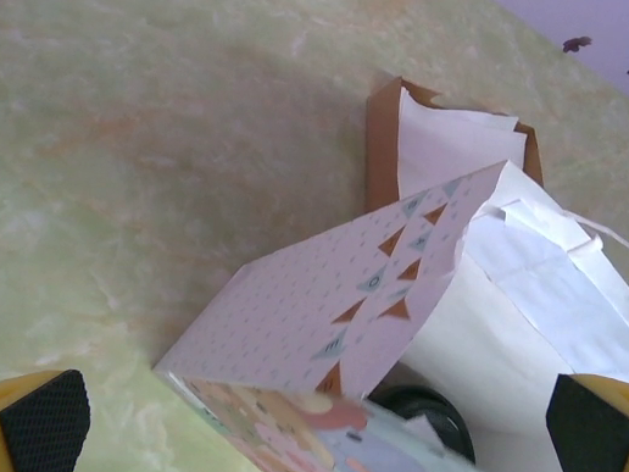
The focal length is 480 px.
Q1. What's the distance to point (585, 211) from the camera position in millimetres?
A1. Around 689 mm.

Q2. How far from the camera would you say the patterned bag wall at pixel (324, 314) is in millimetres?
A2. Around 198 mm.

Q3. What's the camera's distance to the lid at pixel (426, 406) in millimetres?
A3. Around 310 mm.

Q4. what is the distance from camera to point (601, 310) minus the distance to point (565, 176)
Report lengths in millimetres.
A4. Around -464 mm.

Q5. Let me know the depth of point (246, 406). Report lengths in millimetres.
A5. Around 225 mm.

